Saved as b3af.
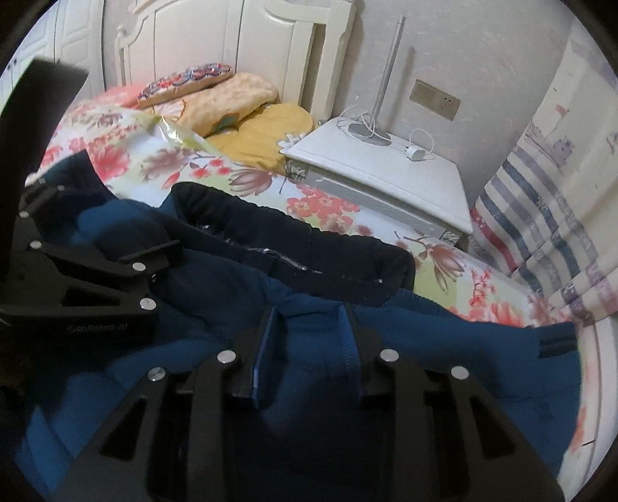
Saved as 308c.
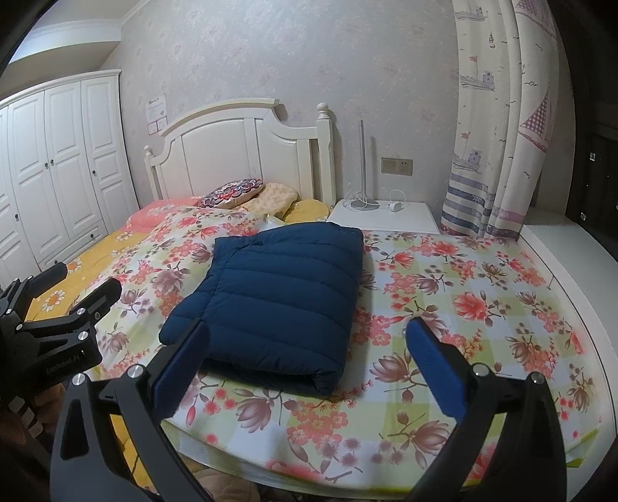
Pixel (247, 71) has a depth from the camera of 109.6 cm.
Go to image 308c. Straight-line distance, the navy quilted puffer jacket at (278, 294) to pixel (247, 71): 144.3 cm.
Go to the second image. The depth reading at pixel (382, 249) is 56.1 cm.
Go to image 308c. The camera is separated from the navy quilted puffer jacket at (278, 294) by 29.8 cm.
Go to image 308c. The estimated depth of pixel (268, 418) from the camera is 24.1 cm.
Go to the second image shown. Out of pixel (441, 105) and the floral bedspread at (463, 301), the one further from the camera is pixel (441, 105).
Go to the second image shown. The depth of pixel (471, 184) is 80.1 cm.
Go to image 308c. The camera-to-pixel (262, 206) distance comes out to 113.0 cm.
